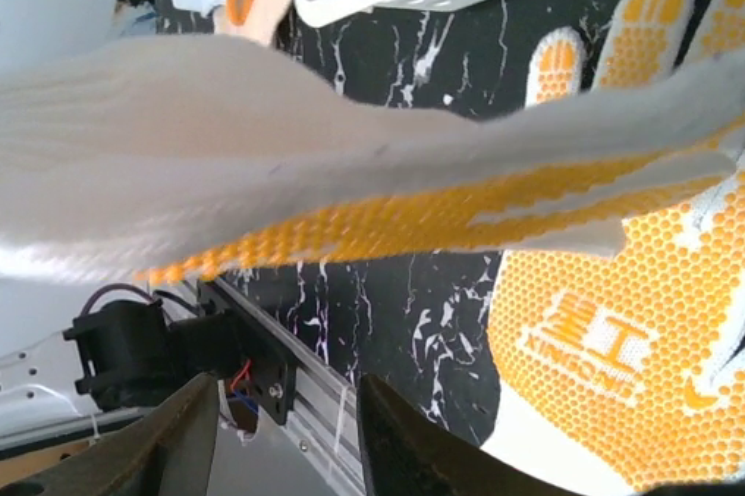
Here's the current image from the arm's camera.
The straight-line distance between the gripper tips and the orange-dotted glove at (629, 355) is 15 cm.
